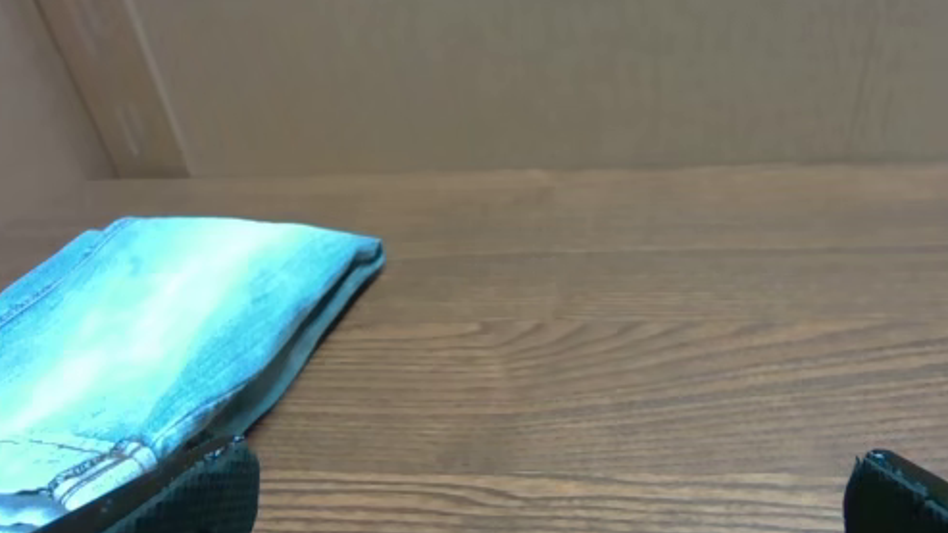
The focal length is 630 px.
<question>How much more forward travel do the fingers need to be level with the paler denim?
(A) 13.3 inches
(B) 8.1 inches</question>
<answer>(B) 8.1 inches</answer>
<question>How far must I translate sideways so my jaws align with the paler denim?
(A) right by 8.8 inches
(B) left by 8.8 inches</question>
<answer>(B) left by 8.8 inches</answer>
